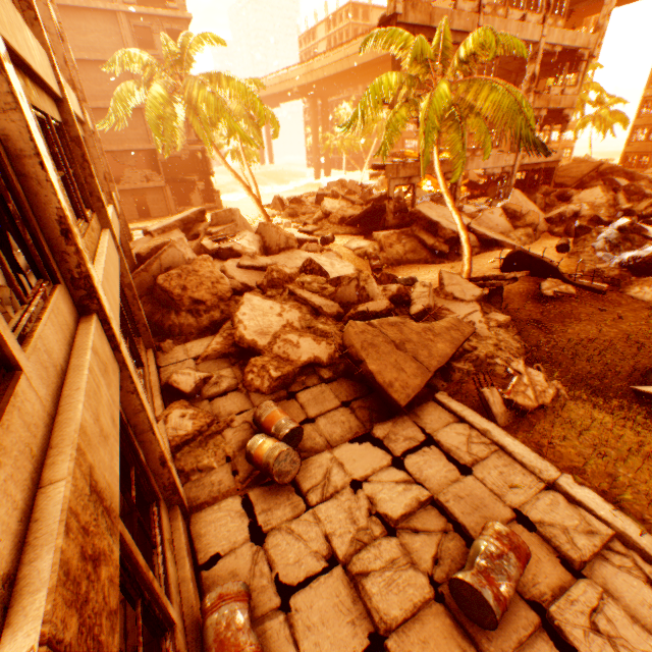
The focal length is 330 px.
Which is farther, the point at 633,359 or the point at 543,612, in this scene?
the point at 633,359

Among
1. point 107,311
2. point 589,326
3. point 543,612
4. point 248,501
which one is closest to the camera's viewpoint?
point 107,311

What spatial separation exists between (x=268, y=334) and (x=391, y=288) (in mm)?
3979

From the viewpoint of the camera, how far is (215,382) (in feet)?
25.0

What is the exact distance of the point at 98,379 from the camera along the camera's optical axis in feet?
8.36

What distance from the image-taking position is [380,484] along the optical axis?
520 cm

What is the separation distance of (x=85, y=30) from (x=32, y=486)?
1461 inches

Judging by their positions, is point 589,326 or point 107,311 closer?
point 107,311

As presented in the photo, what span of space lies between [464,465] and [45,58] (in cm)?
952

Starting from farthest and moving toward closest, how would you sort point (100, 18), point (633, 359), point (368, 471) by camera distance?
point (100, 18), point (633, 359), point (368, 471)

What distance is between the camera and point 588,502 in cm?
472

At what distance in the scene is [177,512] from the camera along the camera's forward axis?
458cm

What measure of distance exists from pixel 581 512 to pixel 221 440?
584 cm

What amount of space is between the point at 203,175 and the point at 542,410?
39.0 meters

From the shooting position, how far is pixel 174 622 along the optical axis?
123 inches

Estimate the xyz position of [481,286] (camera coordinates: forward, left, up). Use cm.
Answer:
(1165, -555, 140)

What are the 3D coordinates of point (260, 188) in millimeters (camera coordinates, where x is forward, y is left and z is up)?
(70938, 14298, 29816)

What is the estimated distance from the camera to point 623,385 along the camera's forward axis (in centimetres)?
839

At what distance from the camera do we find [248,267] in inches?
452

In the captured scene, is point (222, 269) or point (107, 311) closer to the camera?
point (107, 311)

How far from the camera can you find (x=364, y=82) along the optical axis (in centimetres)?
6306

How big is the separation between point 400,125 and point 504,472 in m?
10.8

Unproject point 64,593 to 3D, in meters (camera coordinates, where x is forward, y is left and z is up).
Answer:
(1.21, 0.97, -0.99)
